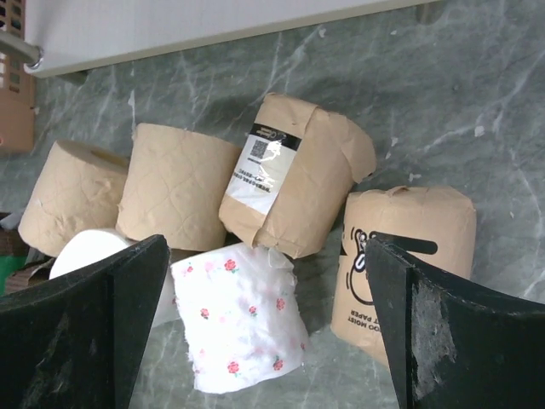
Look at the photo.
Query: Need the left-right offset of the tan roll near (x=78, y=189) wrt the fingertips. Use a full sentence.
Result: Taken left-right from the claw, the tan roll near (x=78, y=189) is located 7.8 in left.
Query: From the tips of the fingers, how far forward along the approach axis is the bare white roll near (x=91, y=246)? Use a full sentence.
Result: Only counting the approach direction, the bare white roll near (x=91, y=246) is forward of the fingertip plane by 3.2 in.
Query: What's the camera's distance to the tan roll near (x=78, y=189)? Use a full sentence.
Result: The range from the camera to the tan roll near (x=78, y=189) is 13.1 in.
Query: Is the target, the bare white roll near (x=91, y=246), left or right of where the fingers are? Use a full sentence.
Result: The lateral correction needed for the bare white roll near (x=91, y=246) is to the left.
